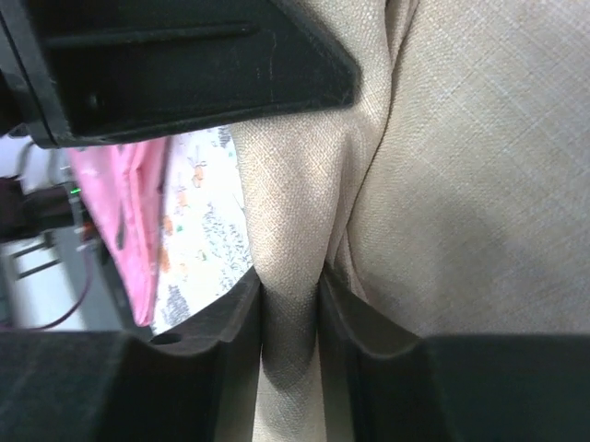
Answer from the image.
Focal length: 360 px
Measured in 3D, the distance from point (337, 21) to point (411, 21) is 2 cm.
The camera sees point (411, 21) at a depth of 11 cm.
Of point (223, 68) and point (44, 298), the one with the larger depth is point (44, 298).
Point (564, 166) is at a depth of 8 cm.
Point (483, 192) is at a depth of 10 cm.
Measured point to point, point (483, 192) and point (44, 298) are 281 cm apart.
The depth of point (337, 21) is 11 cm.
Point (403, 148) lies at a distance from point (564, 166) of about 4 cm.
